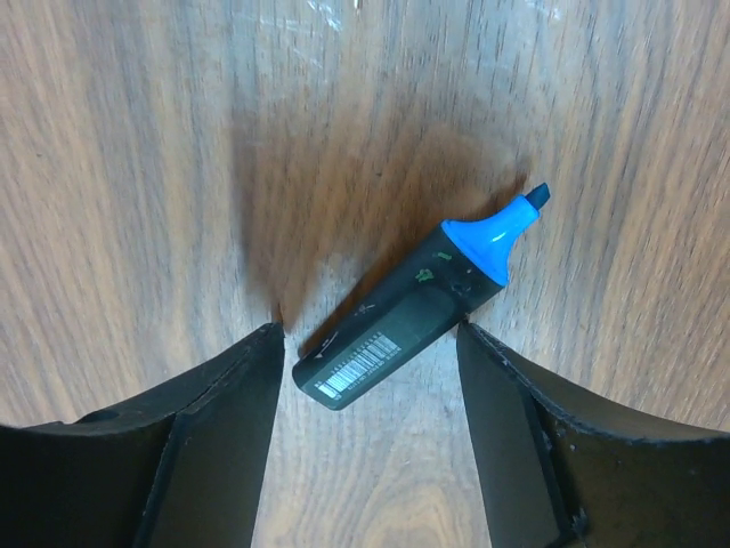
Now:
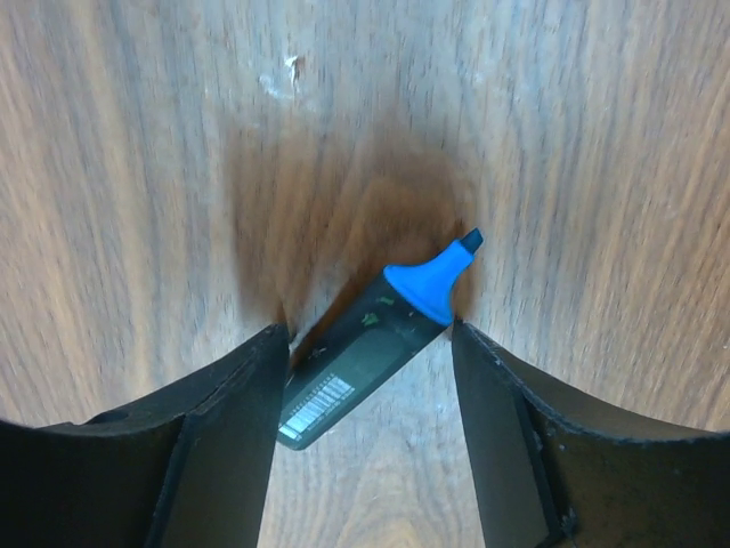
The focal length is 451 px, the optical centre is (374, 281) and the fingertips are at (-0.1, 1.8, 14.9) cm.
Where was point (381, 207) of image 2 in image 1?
[439, 155]
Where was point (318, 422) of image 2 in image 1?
[360, 382]
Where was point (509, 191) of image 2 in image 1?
[577, 142]
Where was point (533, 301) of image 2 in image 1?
[590, 265]
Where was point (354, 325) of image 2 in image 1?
[407, 281]
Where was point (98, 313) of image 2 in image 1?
[137, 261]
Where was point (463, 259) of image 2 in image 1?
[527, 216]
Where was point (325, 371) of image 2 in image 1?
[372, 329]
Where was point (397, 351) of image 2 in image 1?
[449, 310]
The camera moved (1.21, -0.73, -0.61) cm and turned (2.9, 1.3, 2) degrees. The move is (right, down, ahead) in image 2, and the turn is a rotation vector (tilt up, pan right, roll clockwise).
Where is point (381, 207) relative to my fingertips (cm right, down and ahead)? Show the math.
In image 1: (439, 155)
Lens distortion: small
With the camera's turn undone = (439, 155) rotated by (-2.9, -1.3, -2) degrees = (424, 178)
Shift in x = 424 - 381 = 43 px
Pixels from centre = 424 - 374 = 50 px
Depth = (focal length · move right - pixels from centre · move ahead) / shift = (451 · 1.21 - 50 · (-0.61)) / 43 = (545.71 - (-30.5)) / 43 = 576.21 / 43 = 13.4 cm
Right of the camera = (x - centre x) · depth / focal length = (381 - 374) · 13.4 / 451 = 0.2 cm
Down from the camera = (y - centre y) · depth / focal length = (207 - 281) · 13.4 / 451 = -2.2 cm
From the fingertips = (right, down, depth) - fingertips = (0.2, -2.2, 13.4) - (-0.1, 1.8, 14.9) = (0.3, -4.0, -1.5) cm
If I closed now, would that point be between the fingertips? no
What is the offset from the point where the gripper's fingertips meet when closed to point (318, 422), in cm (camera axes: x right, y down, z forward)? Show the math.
In image 1: (360, 382)
Lens distortion: small
With the camera's turn undone = (360, 382) rotated by (-2.9, -1.3, -2) degrees = (353, 407)
Shift in x = 353 - 318 = 35 px
Pixels from centre = 353 - 374 = -21 px
Depth = (focal length · move right - pixels from centre · move ahead) / shift = (451 · 1.21 - (-21) · (-0.61)) / 35 = (545.71 - 12.81) / 35 = 532.9 / 35 = 15.2 cm
Right of the camera = (x - centre x) · depth / focal length = (318 - 374) · 15.2 / 451 = -1.9 cm
Down from the camera = (y - centre y) · depth / focal length = (422 - 281) · 15.2 / 451 = 4.8 cm
From the fingertips = (right, down, depth) - fingertips = (-1.9, 4.8, 15.2) - (-0.1, 1.8, 14.9) = (-1.8, 3.0, 0.3) cm
If I closed now, would that point be between the fingertips? no
